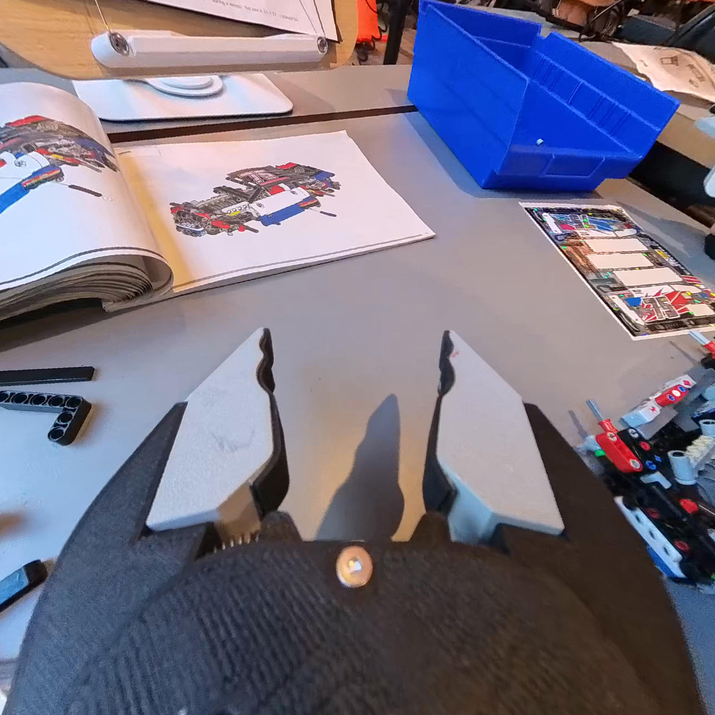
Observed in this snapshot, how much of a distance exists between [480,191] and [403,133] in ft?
0.475

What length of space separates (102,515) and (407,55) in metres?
3.558

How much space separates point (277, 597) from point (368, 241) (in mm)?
265

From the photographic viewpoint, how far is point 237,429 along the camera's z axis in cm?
8.0

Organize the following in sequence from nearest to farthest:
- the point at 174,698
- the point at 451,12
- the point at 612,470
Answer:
the point at 174,698
the point at 612,470
the point at 451,12

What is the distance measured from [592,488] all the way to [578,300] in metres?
0.274

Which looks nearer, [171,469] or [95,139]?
[171,469]

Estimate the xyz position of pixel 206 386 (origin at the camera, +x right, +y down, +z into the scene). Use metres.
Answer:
(-0.048, 0.009, 0.095)

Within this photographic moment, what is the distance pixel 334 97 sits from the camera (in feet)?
1.431

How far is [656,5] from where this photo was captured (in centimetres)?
286.3

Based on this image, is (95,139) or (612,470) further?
(95,139)

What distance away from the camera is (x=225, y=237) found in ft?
0.779

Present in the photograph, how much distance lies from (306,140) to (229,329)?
275 millimetres

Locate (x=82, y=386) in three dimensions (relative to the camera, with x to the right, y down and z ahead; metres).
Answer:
(-0.150, 0.016, 0.164)

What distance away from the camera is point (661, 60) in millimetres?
439

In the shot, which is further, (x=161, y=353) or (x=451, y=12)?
(x=451, y=12)

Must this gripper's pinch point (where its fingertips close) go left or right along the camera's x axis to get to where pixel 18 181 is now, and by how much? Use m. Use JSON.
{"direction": "left", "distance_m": 0.198}

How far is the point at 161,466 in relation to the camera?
7.0 centimetres

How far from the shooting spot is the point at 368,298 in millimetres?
235

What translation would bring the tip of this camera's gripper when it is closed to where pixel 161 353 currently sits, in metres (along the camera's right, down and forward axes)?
(-0.118, 0.013, 0.029)

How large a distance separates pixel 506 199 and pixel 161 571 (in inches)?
17.15

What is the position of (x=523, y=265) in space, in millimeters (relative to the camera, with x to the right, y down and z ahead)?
(163, -90, 294)

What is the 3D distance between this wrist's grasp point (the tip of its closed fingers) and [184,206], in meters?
0.204

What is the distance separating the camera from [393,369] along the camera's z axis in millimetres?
204

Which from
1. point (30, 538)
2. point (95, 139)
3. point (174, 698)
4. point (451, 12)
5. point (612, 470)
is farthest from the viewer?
point (451, 12)

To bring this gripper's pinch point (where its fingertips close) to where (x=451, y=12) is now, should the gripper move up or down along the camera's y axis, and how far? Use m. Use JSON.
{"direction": "up", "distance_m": 0.467}

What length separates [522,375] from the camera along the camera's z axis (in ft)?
0.722
